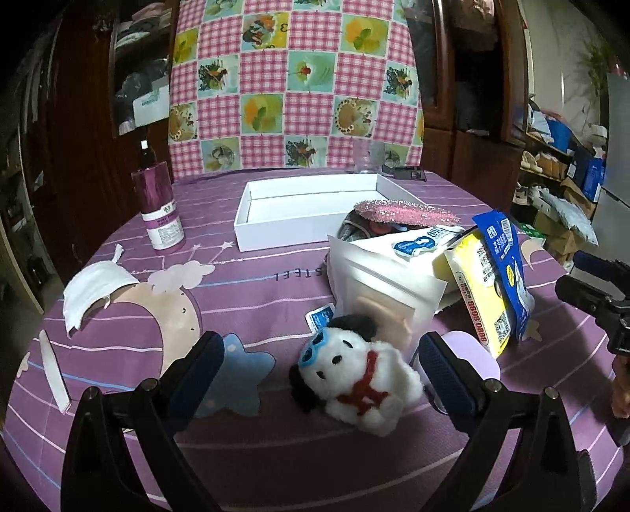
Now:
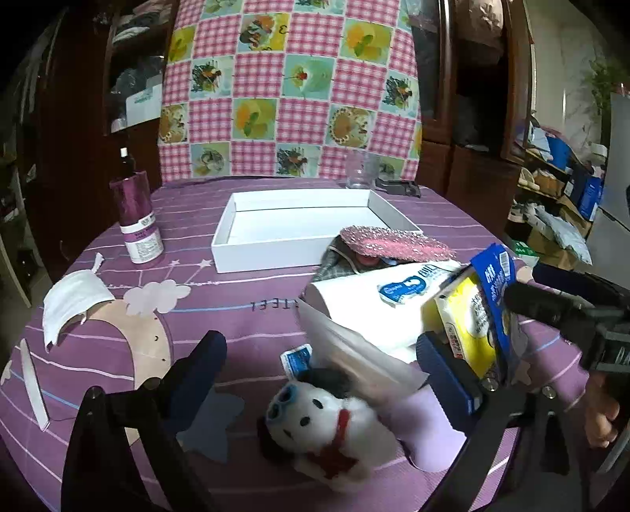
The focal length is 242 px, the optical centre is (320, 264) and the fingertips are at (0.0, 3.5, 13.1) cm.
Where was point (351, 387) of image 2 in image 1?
[376, 332]
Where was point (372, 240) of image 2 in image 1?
[384, 206]
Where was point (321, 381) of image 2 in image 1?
[349, 324]
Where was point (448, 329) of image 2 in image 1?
[458, 278]
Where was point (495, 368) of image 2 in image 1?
[505, 318]
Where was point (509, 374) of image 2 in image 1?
[519, 326]
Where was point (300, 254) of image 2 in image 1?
[317, 230]
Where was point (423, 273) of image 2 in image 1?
[431, 234]
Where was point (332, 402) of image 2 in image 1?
[360, 342]
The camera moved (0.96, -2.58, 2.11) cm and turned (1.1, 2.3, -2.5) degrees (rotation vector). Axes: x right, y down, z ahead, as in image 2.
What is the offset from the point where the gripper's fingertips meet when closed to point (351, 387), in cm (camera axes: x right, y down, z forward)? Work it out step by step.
In image 1: (376, 332)
Lens distortion: too large to triangulate
Estimated depth: about 12.1 cm
Right of the camera: about 1.7 cm
Down from the camera: about 6.8 cm
From the fingertips = (right, down, depth) - fingertips = (1.7, 6.8, 12.1) - (0.0, 3.5, 13.1) = (1.7, 3.3, -1.0) cm
Would closing now pinch that exact spot? no
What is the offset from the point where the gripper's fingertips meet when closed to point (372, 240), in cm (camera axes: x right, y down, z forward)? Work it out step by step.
In image 1: (384, 206)
Lens distortion: small
With the camera's turn undone = (384, 206) rotated by (-1.1, -2.3, 2.5) degrees = (376, 214)
Disparity in y = 214 - 240 = -26 px
Pixels from centre = 214 - 264 = -50 px
Depth = (focal length * move down - pixels from centre * move ahead) / disparity = (242 * (-2.58) - (-50) * 2.11) / (-26) = (-624.36 - (-105.5)) / (-26) = -518.86 / (-26) = 20.0 cm
Right of the camera = (x - centre x) * depth / focal length = (372 - 320) * 20.0 / 242 = 4.3 cm
Down from the camera = (y - centre y) * depth / focal length = (240 - 264) * 20.0 / 242 = -2.0 cm
From the fingertips = (right, down, depth) - fingertips = (4.3, -2.0, 20.0) - (0.0, 3.5, 13.1) = (4.3, -5.5, 6.9) cm
Would closing now pinch that exact spot? no
